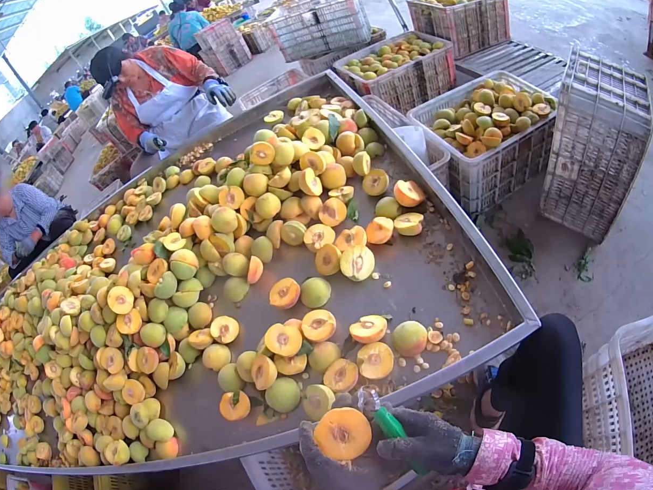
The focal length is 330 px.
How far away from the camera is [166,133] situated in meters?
1.433

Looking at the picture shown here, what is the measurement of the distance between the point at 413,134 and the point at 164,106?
1.090 m

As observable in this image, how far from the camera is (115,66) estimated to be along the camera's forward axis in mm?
953

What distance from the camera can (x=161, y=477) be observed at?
81.7 centimetres

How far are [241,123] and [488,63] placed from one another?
50.50 inches

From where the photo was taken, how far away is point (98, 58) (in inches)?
36.61

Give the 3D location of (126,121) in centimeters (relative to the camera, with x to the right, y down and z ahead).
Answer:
(-93.7, -58.0, 126.3)

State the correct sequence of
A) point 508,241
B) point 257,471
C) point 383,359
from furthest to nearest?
point 508,241 → point 257,471 → point 383,359

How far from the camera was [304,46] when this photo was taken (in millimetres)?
1574

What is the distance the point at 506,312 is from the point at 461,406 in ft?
1.338

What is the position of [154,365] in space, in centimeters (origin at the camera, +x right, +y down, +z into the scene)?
(-37.5, 26.5, 61.4)

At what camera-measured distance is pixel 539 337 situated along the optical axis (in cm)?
44.3

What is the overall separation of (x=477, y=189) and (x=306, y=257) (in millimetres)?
616

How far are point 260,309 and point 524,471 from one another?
586mm

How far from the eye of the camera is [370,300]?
615 millimetres

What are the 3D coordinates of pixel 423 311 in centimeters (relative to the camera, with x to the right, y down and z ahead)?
(17.4, 11.8, 56.4)

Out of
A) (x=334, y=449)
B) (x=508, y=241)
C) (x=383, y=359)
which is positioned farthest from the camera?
(x=508, y=241)

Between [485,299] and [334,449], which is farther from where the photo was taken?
[485,299]

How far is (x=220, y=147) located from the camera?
1.159 m

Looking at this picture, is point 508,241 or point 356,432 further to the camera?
point 508,241

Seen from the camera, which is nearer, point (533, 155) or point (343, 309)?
point (343, 309)

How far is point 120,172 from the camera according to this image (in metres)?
1.875

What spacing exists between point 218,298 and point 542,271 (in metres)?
0.958
